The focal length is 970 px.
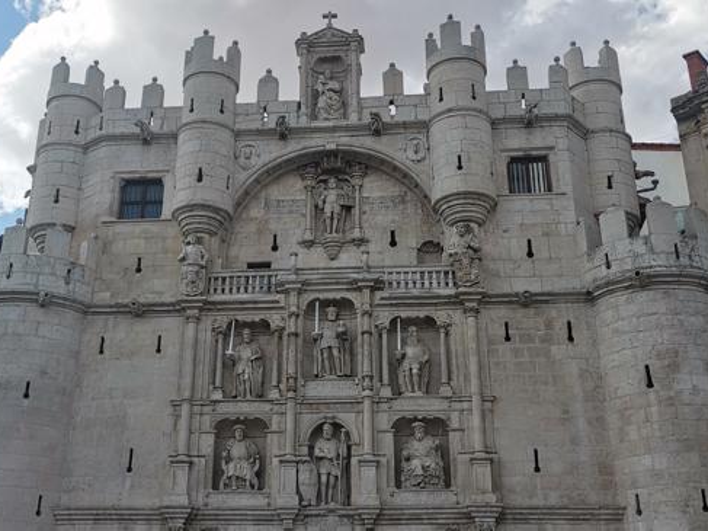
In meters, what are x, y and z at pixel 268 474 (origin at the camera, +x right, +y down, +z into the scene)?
(-2.23, 5.44, 25.13)

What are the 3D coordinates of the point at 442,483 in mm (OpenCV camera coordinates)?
(2248, 5538, 24731)

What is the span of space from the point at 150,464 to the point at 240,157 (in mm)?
9628

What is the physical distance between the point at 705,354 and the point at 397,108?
449 inches

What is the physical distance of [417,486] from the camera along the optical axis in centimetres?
2458

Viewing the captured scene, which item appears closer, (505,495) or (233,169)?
(505,495)

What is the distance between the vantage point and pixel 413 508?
951 inches

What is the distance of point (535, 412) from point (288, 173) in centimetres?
1031

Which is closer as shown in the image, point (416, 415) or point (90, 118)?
point (416, 415)

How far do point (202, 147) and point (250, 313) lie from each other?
538 centimetres

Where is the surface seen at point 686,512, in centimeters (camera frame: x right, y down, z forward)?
(770, 573, 2281)

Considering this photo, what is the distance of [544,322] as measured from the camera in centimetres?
2634

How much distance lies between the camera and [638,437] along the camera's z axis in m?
23.9

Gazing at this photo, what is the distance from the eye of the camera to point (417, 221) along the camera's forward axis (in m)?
28.7

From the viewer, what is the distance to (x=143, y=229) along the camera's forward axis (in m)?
28.4

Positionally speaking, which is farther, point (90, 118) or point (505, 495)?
point (90, 118)

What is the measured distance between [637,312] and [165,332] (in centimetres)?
1262

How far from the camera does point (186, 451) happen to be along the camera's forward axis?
25.0m

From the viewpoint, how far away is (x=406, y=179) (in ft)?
95.1

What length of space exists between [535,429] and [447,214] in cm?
656

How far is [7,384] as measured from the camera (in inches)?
986
